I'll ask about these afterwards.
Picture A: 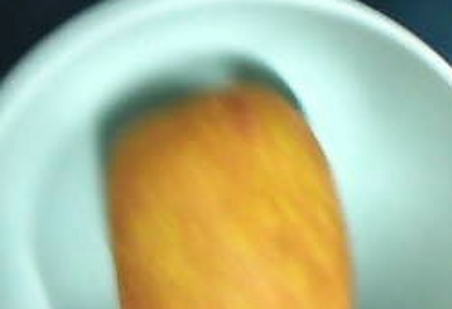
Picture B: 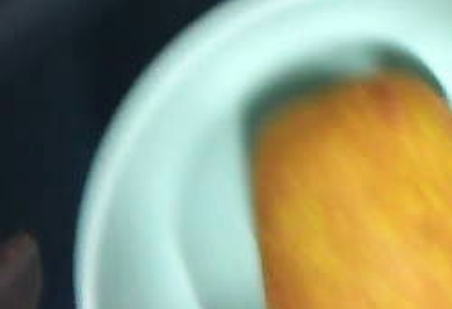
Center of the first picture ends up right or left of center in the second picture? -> right
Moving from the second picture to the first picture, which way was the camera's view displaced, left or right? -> right
